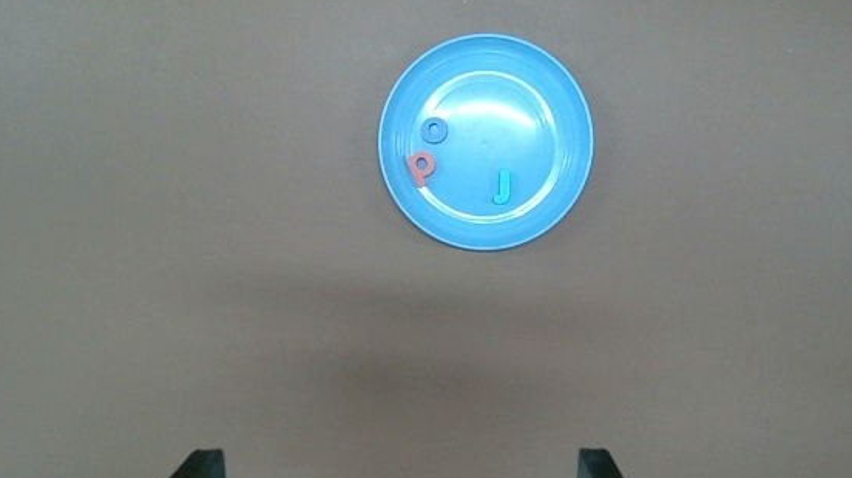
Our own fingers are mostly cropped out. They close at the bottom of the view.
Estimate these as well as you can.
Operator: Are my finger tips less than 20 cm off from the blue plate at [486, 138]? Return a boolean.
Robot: false
